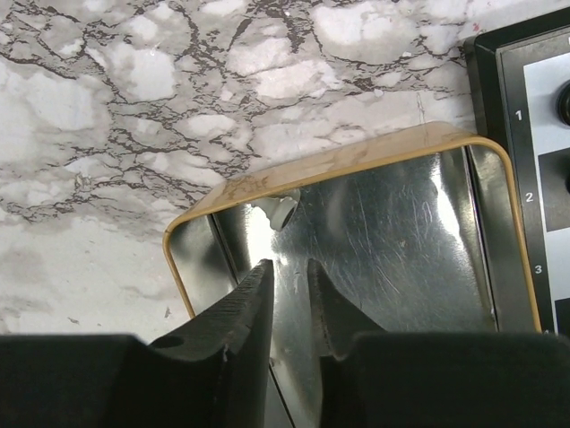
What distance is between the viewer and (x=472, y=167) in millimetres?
155

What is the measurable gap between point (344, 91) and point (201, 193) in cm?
7.9

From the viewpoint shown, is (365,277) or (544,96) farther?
(365,277)

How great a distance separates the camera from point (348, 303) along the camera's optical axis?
9.8 centimetres

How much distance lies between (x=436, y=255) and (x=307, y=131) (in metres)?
0.079

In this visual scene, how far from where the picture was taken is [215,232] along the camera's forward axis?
0.180m

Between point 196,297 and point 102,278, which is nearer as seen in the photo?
point 196,297

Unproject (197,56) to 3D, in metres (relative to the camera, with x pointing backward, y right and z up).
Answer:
(-0.163, -0.036, 0.065)

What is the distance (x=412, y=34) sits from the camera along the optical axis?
147mm

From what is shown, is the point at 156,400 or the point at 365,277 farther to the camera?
the point at 365,277

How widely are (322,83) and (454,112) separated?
0.180ft

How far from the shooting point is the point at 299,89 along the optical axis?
0.525ft

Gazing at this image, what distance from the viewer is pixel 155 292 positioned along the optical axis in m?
0.203

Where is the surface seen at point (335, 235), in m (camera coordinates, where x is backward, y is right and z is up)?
(-0.174, 0.023, -0.010)

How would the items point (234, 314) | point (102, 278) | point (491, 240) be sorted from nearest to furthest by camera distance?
point (234, 314), point (491, 240), point (102, 278)

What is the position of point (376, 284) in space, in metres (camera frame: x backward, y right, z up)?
(-0.179, 0.043, -0.033)

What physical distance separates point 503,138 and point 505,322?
83mm

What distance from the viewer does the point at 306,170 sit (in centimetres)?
13.7

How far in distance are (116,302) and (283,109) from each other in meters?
0.134

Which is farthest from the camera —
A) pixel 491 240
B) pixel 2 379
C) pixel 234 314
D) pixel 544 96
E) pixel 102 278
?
pixel 102 278

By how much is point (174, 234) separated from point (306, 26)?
9.5cm

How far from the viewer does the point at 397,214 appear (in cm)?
16.7

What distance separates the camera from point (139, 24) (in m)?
0.163
